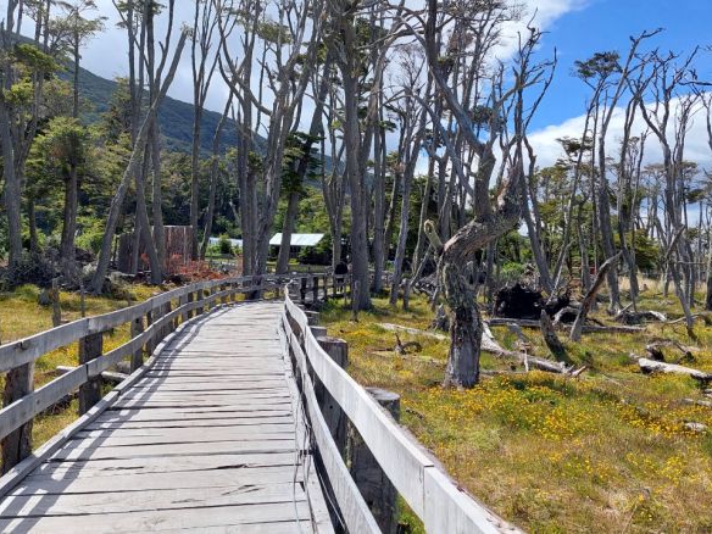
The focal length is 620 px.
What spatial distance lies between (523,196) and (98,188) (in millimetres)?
26184

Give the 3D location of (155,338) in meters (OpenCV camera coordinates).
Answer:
(-3.39, 1.20, 10.28)

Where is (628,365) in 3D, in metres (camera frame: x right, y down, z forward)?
(6.01, 2.17, 13.83)

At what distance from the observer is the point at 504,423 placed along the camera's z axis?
8366mm

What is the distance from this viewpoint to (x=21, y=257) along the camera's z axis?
24374 millimetres

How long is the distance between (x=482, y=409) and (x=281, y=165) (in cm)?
1856

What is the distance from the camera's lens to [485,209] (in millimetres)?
11201

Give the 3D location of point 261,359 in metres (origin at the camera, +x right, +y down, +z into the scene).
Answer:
(-1.50, 1.46, 9.74)

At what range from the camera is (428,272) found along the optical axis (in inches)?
1899

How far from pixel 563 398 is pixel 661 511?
4.12 m

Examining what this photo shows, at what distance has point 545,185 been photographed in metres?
49.5

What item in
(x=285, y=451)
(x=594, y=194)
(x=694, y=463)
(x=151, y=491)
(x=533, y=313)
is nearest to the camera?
(x=151, y=491)

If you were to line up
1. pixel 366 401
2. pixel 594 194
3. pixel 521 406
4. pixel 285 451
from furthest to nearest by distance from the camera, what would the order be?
1. pixel 594 194
2. pixel 521 406
3. pixel 285 451
4. pixel 366 401

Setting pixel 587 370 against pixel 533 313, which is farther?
pixel 533 313

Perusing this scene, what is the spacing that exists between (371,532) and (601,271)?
15768mm

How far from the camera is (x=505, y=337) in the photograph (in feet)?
54.9

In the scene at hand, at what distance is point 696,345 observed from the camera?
1692cm

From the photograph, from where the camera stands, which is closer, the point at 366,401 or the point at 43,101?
the point at 366,401

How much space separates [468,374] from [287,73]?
1817 centimetres

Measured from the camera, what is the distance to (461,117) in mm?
12262

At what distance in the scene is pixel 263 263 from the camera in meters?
27.6

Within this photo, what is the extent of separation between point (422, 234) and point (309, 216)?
4945 centimetres

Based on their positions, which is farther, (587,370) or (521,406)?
(587,370)
